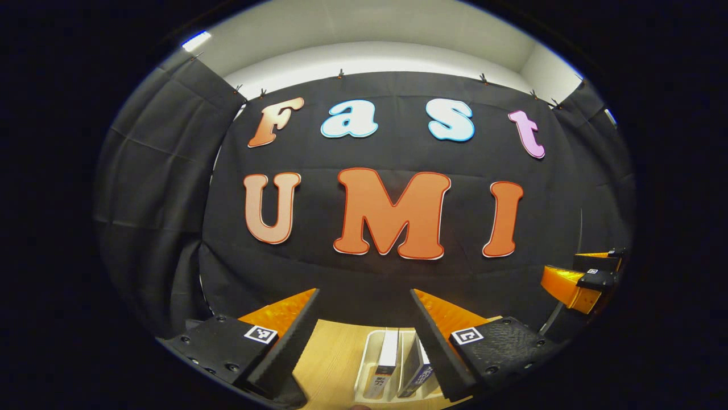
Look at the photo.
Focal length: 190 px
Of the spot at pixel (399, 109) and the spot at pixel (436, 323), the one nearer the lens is the spot at pixel (436, 323).
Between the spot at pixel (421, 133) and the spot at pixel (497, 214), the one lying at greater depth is the spot at pixel (421, 133).
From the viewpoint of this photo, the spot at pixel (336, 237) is 61 cm away.
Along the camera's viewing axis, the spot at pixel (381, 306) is 60 cm out.
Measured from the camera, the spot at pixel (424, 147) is 56 cm away.
